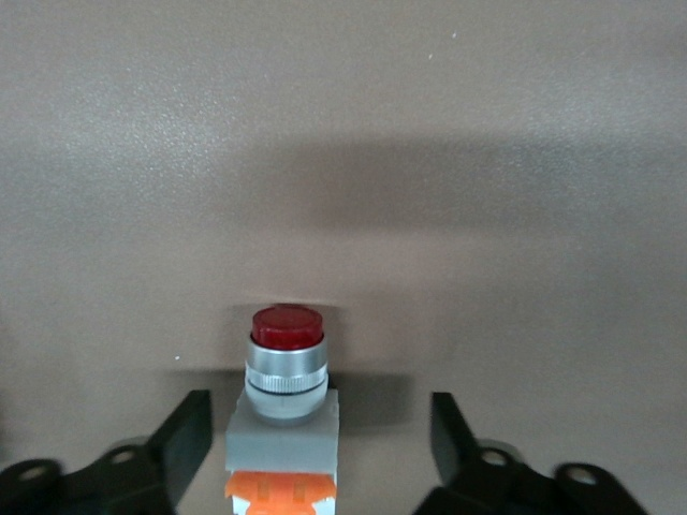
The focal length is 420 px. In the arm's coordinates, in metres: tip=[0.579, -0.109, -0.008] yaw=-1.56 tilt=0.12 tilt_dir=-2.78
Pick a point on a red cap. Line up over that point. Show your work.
Red cap: at (284, 326)
Going straight down, the gripper lands at: (320, 419)
Gap right in the picture ≈ -0.009 m
Gap up in the picture ≈ 0.047 m
Picture right, in the arm's axes = (cos(yaw), sin(yaw)) = (cos(-1.56), sin(-1.56)) = (0.011, -1.000)
Picture up, in the arm's axes = (-sin(yaw), cos(yaw)) = (1.000, 0.011)
Move = gap right * picture right + gap up * picture up = -0.009 * (0.011, -1.000) + 0.047 * (1.000, 0.011) = (0.047, 0.010) m
Goal = tip + move = (0.579, -0.109) + (0.047, 0.010) = (0.626, -0.099) m
Distance to move = sqrt(0.047^2 + 0.010^2) = 0.048 m
Lined up already (within 0.02 m)? 0.048 >= 0.02, so no
